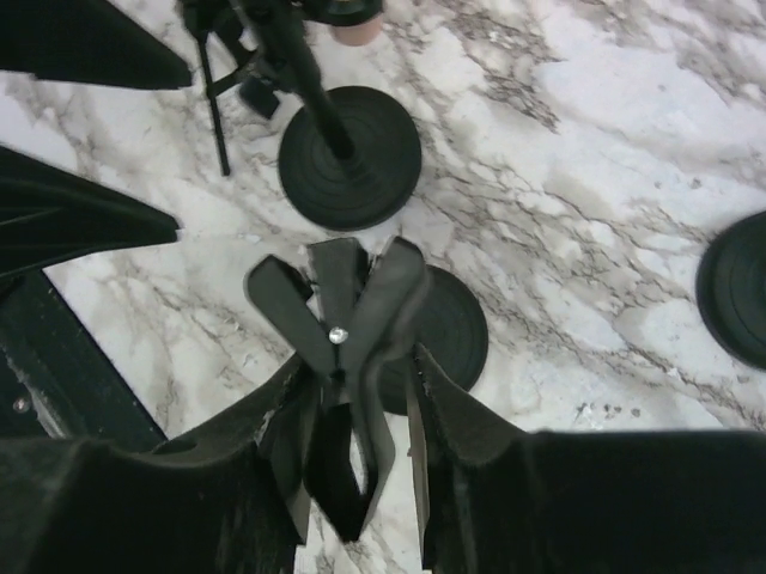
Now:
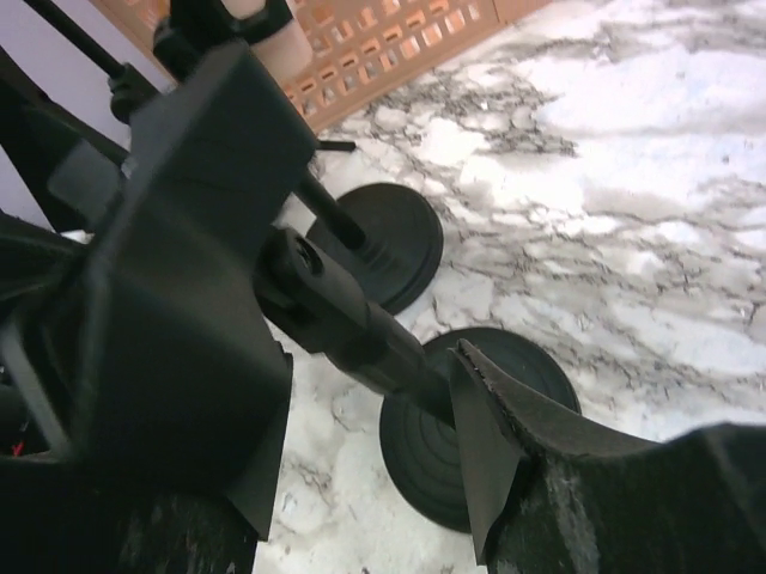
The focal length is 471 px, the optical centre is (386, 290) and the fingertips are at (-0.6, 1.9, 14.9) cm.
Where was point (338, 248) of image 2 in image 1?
[325, 152]
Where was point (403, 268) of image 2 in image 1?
[383, 192]
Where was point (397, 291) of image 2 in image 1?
[373, 213]
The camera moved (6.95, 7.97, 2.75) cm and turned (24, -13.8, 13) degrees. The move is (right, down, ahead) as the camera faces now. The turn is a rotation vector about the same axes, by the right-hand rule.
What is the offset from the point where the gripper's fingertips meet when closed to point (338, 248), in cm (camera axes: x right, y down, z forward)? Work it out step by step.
Match in image 1: (325, 152)
Lens distortion: small
With the camera's turn undone = (325, 152) rotated by (-24, 13.8, -13) degrees = (434, 357)
Parallax in y = 357 - 248 = 109 px
Pixels from centre = 357 - 290 = 67 px
Depth = (focal length * move down - pixels from centre * move ahead) / parallax = (471 * 7.97 - 67 * 2.75) / 109 = (3753.87 - 184.25) / 109 = 3569.62 / 109 = 32.7 cm
Right of the camera = (x - centre x) * depth / focal length = (338 - 386) * 32.7 / 471 = -3.3 cm
Down from the camera = (y - centre y) * depth / focal length = (248 - 290) * 32.7 / 471 = -2.9 cm
From the fingertips = (right, down, depth) - fingertips = (-3.3, -2.9, 32.7) - (-0.6, 1.9, 14.9) = (-2.7, -4.8, 17.8) cm
Is that point where the fingertips would close? no
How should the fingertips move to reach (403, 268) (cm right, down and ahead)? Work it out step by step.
Match in image 1: (383, 192)
Lens distortion: small
With the camera's turn undone = (383, 192) rotated by (-24, 13.8, -13) degrees = (500, 381)
Parallax in y = 381 - 268 = 113 px
Pixels from centre = 381 - 290 = 91 px
Depth = (focal length * move down - pixels from centre * move ahead) / parallax = (471 * 7.97 - 91 * 2.75) / 113 = (3753.87 - 250.25) / 113 = 3503.62 / 113 = 31.0 cm
Right of the camera = (x - centre x) * depth / focal length = (403 - 386) * 31.0 / 471 = 1.1 cm
Down from the camera = (y - centre y) * depth / focal length = (268 - 290) * 31.0 / 471 = -1.4 cm
From the fingertips = (right, down, depth) - fingertips = (1.1, -1.4, 31.0) - (-0.6, 1.9, 14.9) = (1.7, -3.3, 16.1) cm
Is that point where the fingertips would close? no
